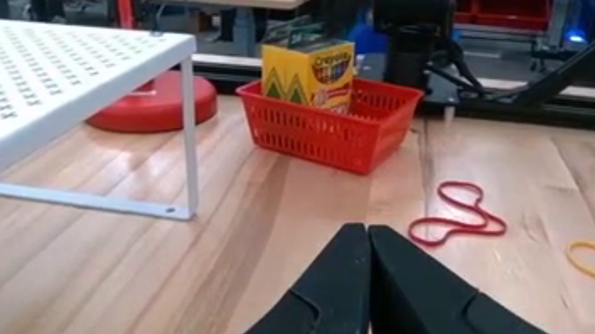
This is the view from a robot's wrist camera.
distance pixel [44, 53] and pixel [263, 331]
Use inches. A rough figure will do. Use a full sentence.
Measured in 3D, the distance from pixel [44, 53] to pixel [263, 331] is 12 inches.
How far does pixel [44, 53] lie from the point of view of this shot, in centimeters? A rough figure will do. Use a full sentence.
From the lens, pixel [44, 53] is about 32 centimeters away.
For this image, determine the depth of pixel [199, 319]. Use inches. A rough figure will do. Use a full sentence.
The camera sees pixel [199, 319] at a depth of 13 inches.
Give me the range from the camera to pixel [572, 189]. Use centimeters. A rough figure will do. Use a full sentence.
Pixel [572, 189] lies at roughly 48 centimeters from the camera.
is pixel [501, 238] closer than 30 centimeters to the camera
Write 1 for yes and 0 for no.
0
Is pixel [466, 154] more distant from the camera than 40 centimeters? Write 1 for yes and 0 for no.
1
